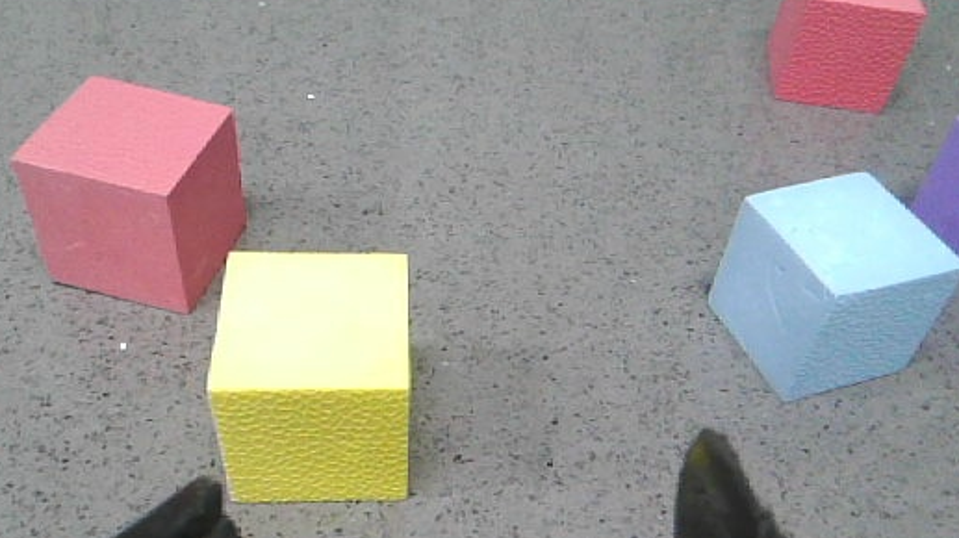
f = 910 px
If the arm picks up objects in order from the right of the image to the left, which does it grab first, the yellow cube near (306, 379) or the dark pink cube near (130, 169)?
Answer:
the yellow cube
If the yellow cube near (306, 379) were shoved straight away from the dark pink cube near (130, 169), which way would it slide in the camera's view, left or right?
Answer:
right
